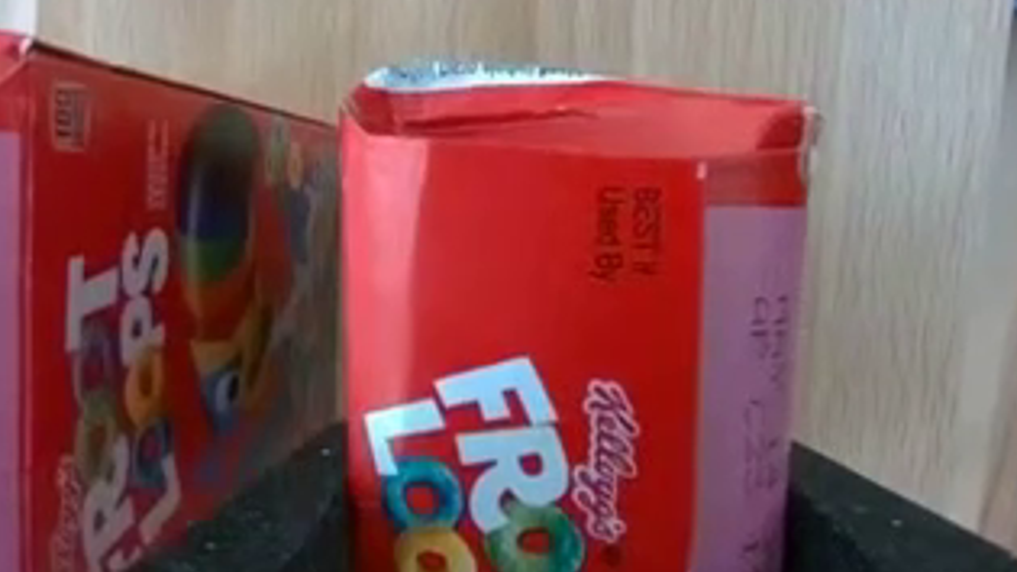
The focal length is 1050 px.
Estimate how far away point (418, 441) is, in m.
0.09
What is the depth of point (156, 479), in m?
0.13
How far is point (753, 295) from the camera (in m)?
0.09
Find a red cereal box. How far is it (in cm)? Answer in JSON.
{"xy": [569, 205], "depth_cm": 8.3}
